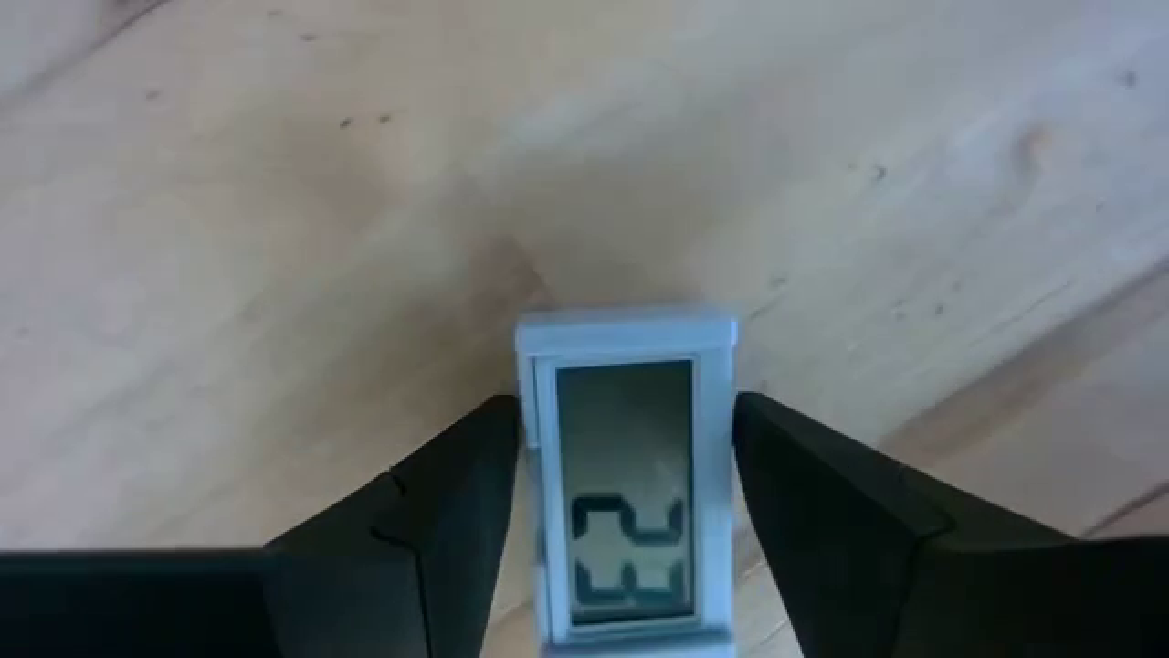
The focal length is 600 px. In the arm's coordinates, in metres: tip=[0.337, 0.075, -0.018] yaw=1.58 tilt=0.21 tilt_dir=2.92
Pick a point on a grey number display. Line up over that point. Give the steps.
Grey number display: pixel (627, 465)
Where the gripper would land: (638, 426)
Error right in the picture ≈ -0.004 m
Error up in the picture ≈ -0.001 m
Picture right, in the arm's axes = (cos(yaw), sin(yaw)) = (cos(1.58), sin(1.58)) = (-0.009, 1.000)
Picture up, in the arm's axes = (-sin(yaw), cos(yaw)) = (-1.000, -0.009)
Move = error right × picture right + error up × picture up = -0.004 × (-0.009, 1.000) + (-0.001) × (-1.000, -0.009) = (0.001, -0.004) m
Target = tip + move = (0.337, 0.075) + (0.001, -0.004) = (0.338, 0.071) m
Length of the move = √(0.001² + (-0.004)²) = 0.004 m
Lined up before moving (within 0.02 m)? 0.004 < 0.02, so yes
